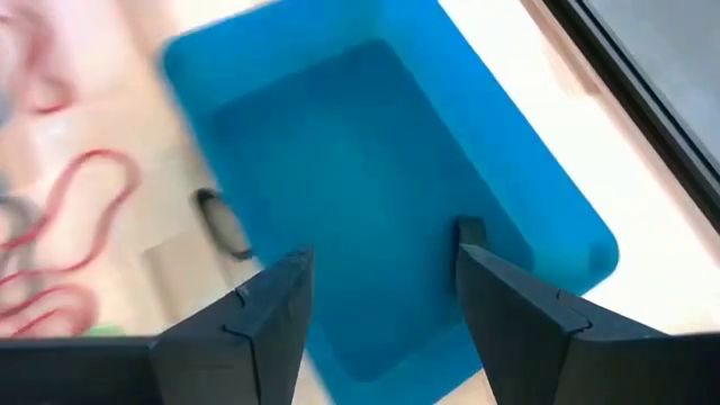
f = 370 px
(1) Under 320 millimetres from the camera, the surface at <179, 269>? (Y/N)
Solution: Y
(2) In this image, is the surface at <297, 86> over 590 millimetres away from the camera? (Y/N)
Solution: N
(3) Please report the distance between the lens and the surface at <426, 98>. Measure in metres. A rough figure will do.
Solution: 0.30
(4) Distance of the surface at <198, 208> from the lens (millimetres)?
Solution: 262
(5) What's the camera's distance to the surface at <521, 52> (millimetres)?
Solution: 331
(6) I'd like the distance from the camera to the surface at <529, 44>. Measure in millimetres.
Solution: 334
